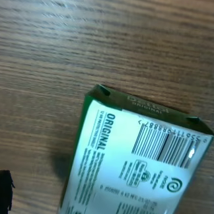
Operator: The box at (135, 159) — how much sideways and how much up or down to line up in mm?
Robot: 9mm to the right and 11mm up, then it's aligned.
